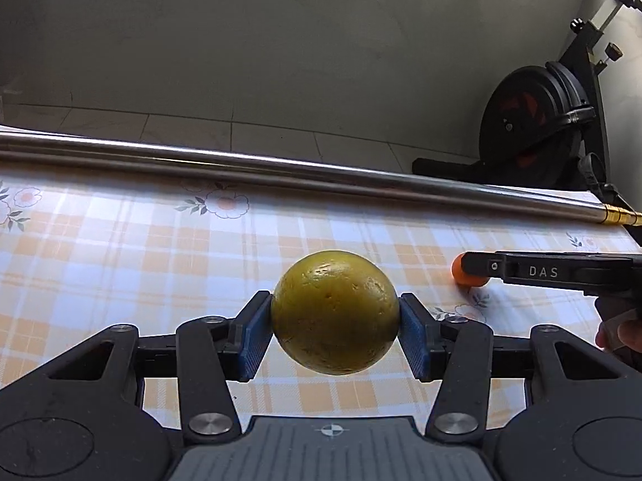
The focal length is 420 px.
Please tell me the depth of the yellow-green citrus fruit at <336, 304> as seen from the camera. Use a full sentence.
The yellow-green citrus fruit at <336, 304> sits 124 millimetres from the camera.
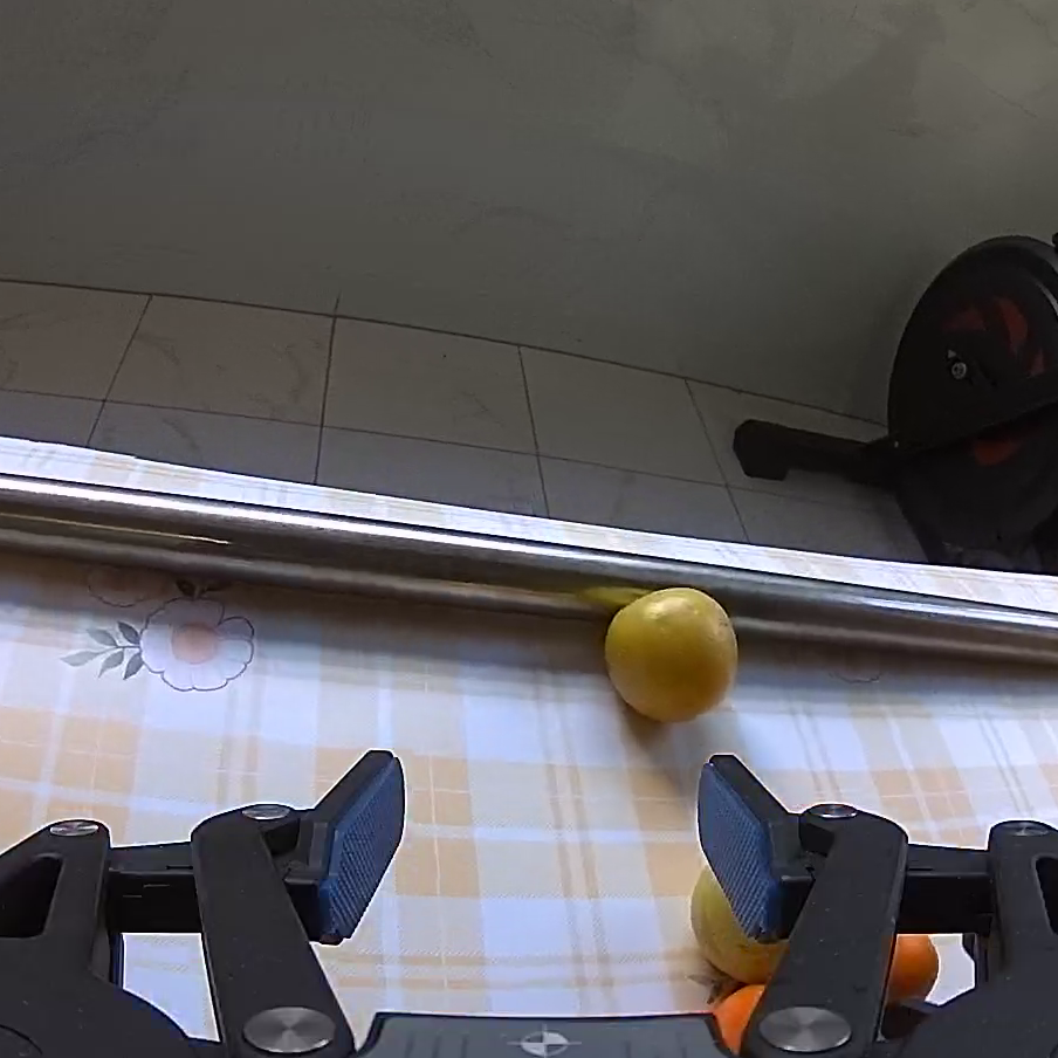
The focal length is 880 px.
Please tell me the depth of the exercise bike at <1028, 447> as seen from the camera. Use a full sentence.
The exercise bike at <1028, 447> sits 1052 millimetres from the camera.
